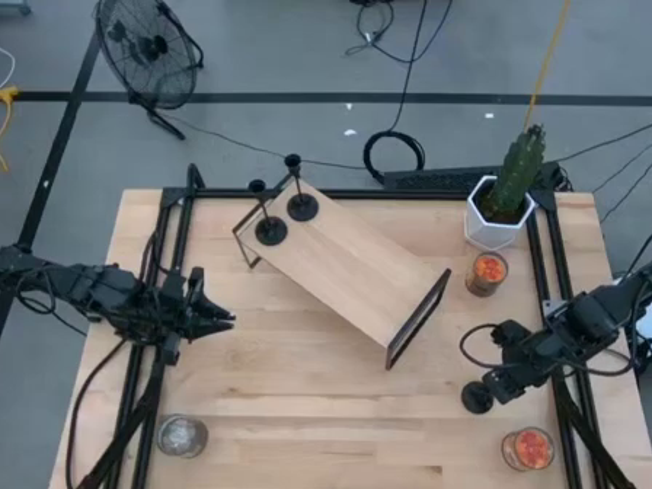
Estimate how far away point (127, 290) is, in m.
0.702
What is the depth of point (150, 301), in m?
0.772
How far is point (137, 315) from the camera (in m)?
0.771
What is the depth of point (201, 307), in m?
0.814
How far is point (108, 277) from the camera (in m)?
0.703
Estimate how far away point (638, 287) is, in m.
0.665
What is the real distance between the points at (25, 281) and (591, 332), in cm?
99.1
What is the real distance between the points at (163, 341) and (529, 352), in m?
0.557
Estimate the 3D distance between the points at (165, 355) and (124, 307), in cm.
10.0
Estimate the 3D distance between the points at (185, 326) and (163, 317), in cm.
4.0
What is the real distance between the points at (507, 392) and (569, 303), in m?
0.171
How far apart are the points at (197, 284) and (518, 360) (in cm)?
56.1
